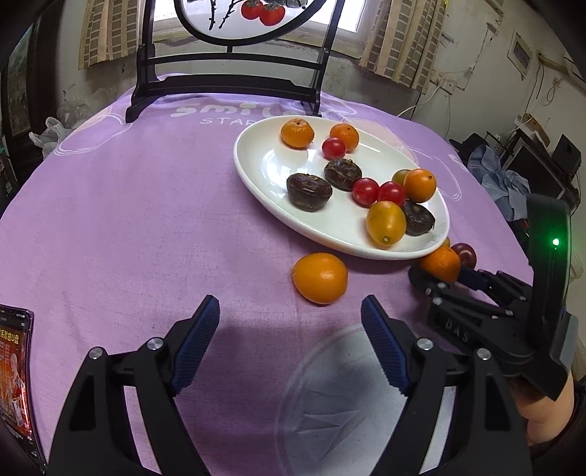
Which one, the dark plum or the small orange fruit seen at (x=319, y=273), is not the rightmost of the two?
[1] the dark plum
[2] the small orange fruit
[2] the small orange fruit
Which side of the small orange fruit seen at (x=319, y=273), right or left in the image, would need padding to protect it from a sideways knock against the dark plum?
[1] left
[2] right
[2] right
